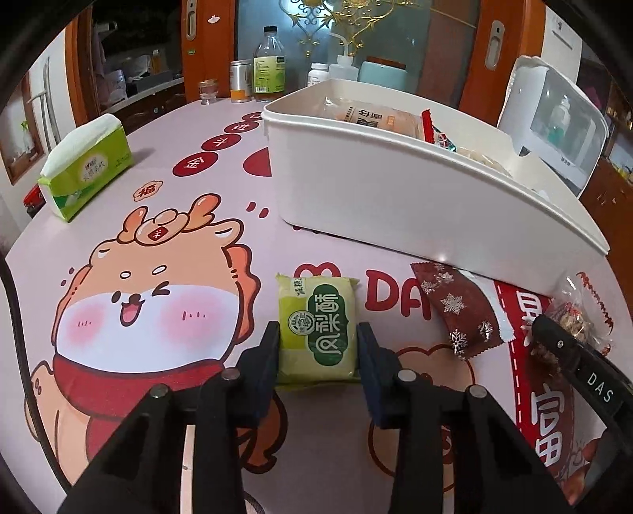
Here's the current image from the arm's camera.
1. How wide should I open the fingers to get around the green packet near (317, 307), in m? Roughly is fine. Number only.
0.04
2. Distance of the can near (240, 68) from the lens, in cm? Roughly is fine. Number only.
39
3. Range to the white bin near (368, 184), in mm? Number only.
134
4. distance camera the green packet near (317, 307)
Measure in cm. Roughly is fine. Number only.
12
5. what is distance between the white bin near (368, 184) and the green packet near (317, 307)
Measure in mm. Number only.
76
